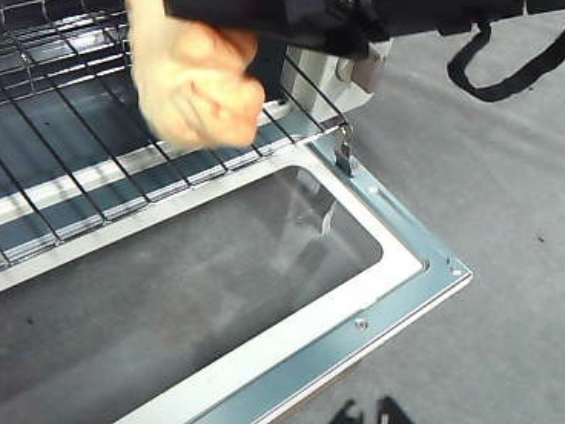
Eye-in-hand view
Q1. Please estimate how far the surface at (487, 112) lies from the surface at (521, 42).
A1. About 12.9 centimetres

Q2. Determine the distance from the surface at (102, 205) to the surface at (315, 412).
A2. About 16.5 centimetres

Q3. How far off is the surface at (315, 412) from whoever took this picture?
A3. About 38.7 centimetres

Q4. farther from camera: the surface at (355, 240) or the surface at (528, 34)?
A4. The surface at (528, 34)

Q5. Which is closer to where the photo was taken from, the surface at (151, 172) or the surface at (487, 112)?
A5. The surface at (151, 172)

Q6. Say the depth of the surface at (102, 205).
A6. About 40.0 centimetres

